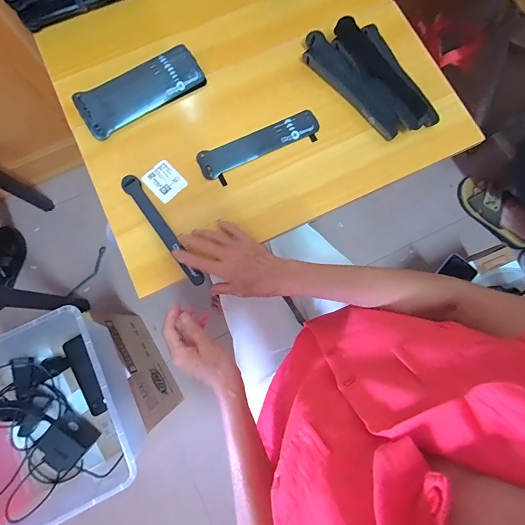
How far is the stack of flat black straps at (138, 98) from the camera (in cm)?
51.3
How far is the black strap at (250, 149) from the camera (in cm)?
50.6
